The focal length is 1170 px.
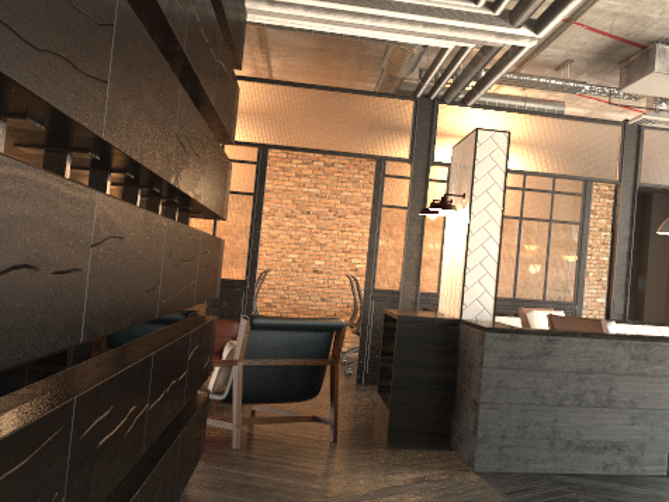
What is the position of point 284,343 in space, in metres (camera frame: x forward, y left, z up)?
(7.69, 0.27, -0.57)

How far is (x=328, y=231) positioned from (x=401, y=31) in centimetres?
780

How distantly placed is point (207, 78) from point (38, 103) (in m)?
2.56

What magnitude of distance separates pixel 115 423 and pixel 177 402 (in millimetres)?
1573

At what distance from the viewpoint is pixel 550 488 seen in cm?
627

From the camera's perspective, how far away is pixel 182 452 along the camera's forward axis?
4987mm

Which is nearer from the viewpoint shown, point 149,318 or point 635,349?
point 149,318

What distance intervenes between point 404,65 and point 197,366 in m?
4.76

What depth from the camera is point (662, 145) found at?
435 inches

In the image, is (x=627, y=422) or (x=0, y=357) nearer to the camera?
(x=0, y=357)

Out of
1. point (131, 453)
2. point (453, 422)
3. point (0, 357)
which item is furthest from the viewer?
point (453, 422)

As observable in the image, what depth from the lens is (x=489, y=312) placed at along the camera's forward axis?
794 centimetres

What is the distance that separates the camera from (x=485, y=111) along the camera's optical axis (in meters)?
11.0

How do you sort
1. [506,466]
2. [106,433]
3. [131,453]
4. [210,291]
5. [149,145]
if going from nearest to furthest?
[106,433], [149,145], [131,453], [210,291], [506,466]

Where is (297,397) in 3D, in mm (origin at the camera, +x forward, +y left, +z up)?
(7845, 199, -923)

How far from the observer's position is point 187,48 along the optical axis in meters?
3.74

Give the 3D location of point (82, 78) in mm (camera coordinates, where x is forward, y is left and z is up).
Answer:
(2177, 399, 291)

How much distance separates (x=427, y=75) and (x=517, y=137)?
160cm

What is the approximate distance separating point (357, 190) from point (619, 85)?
6.03 m

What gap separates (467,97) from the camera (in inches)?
422

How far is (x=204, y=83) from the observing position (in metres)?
4.39

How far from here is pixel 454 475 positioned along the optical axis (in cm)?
662

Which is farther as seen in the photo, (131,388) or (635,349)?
(635,349)
